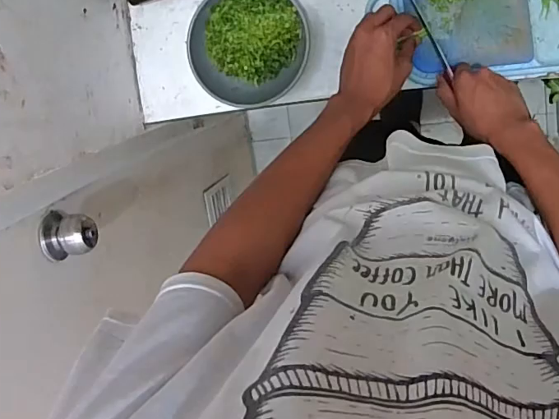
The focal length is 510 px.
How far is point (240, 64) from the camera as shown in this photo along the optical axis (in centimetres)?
66.0

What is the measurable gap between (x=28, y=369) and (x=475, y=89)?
2.173 feet

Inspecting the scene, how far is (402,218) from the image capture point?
408 mm

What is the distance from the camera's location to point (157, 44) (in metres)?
0.710

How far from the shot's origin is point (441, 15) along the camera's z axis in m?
0.590

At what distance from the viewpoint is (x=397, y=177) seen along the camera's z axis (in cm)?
45.3

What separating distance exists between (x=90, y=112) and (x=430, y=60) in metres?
0.451

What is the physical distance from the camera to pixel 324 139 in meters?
0.519

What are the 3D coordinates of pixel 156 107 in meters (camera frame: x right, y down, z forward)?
(-0.189, -0.149, 0.742)

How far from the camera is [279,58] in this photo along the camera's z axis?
0.651 meters

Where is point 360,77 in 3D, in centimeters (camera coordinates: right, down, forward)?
(8.8, -14.6, 54.0)

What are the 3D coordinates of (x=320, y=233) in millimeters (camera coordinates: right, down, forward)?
(33, 19, 415)

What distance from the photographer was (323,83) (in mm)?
702

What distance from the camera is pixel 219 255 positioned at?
42.4 centimetres
